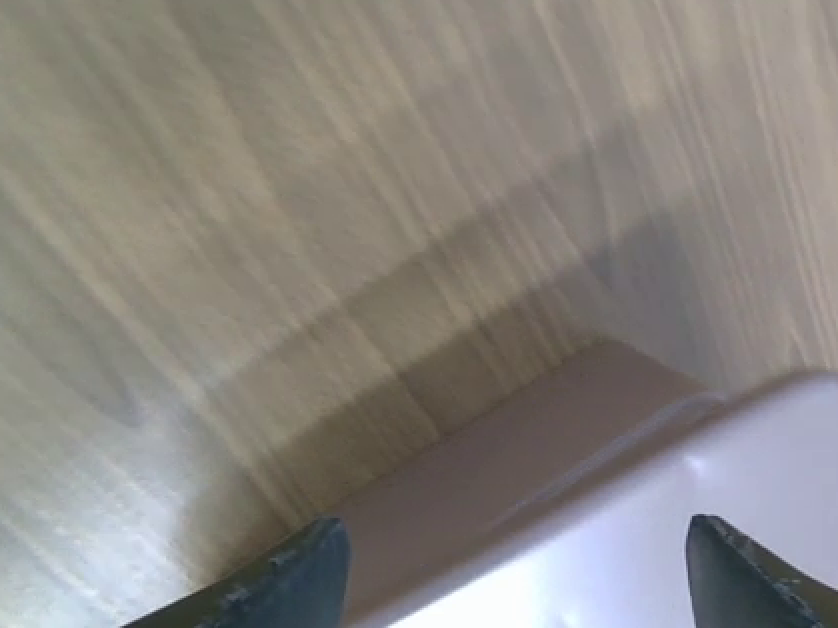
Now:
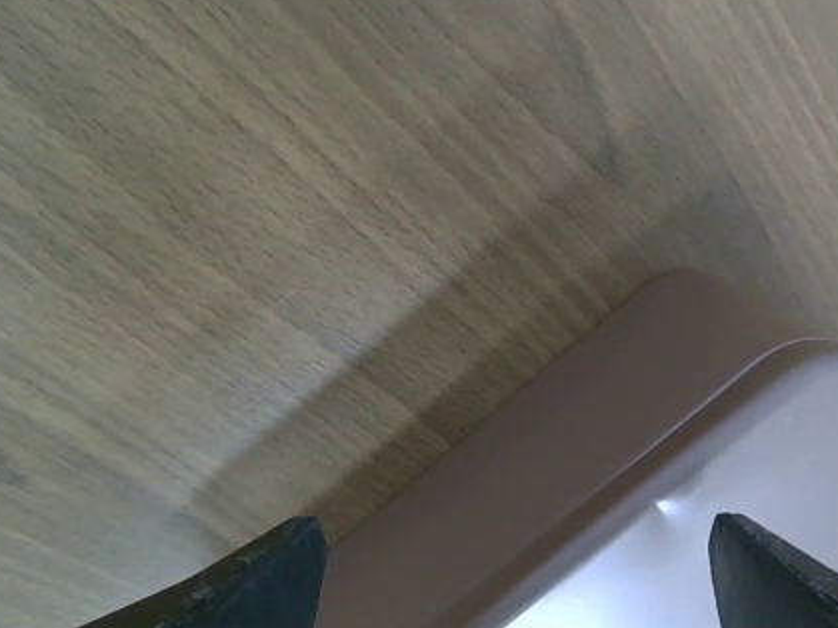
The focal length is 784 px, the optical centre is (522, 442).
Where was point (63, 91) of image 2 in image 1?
[272, 145]
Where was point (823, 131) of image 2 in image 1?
[738, 277]
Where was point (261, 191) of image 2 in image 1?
[378, 240]
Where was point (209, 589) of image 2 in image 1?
on the gripper
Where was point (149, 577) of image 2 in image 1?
[205, 525]
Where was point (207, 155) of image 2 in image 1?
[351, 208]
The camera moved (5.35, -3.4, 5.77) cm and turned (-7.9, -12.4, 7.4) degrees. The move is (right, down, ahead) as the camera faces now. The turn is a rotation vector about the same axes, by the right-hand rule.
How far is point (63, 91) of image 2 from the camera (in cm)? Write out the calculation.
Same point in image 1: (272, 145)
Lens distortion: small
Without the rotation = (272, 145) rotated by (7.9, 12.4, -7.4) degrees = (397, 58)
Shift in x = 397 − 63 = 334 px
Pixels from centre = 397 − 522 = -125 px
Depth = (focal length × move right − pixels from centre × move ahead) ÷ shift = (784 × 5.35 − (-125) × 5.77) ÷ 334 = (4194.4 − (-721.25)) ÷ 334 = 4915.65 ÷ 334 = 14.7 cm
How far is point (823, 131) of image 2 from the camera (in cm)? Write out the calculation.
Same point in image 1: (738, 277)
Lens distortion: small
Without the rotation = (738, 277) rotated by (7.9, 12.4, -7.4) degrees = (915, 97)
Shift in x = 915 − 823 = 92 px
Pixels from centre = 915 − 522 = 393 px
Depth = (focal length × move right − pixels from centre × move ahead) ÷ shift = (784 × 5.35 − 393 × 5.77) ÷ 92 = (4194.4 − 2267.61) ÷ 92 = 1926.79 ÷ 92 = 20.9 cm
